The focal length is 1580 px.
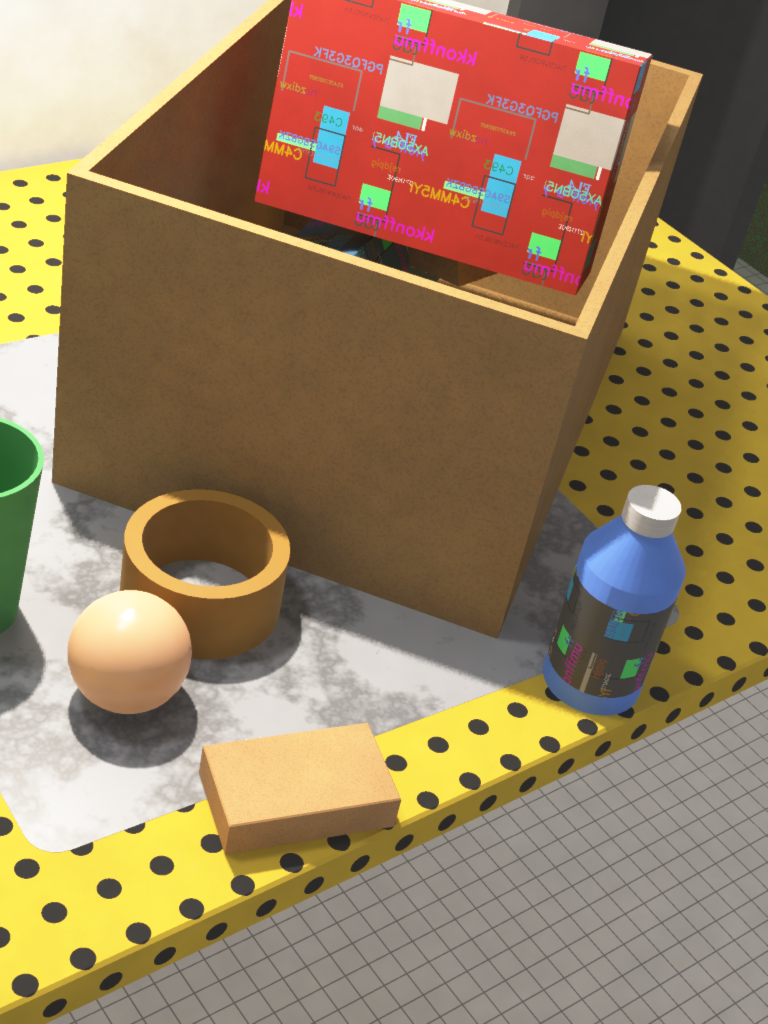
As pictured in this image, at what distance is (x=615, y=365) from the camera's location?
1233mm

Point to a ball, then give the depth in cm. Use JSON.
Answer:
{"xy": [129, 652], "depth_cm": 82.6}

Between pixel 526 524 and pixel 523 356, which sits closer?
pixel 523 356

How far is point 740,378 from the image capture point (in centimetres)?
124.9

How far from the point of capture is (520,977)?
178.7cm

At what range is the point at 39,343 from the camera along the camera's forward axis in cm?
112.4

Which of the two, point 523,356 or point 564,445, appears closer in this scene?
point 523,356

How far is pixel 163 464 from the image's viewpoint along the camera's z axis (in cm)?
97.1

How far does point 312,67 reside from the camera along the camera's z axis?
101.6cm

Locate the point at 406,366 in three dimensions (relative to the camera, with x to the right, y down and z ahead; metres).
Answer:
(0.012, -0.080, 0.875)

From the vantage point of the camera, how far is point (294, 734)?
847 mm

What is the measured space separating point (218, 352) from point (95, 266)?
0.278ft

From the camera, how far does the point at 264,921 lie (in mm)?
1787

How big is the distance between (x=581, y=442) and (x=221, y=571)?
1.016 feet

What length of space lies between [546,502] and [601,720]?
0.482 feet

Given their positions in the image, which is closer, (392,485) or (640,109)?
(392,485)

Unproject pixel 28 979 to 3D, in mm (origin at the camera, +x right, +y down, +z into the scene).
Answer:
(-165, 217, 734)

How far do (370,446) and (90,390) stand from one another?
0.584 feet
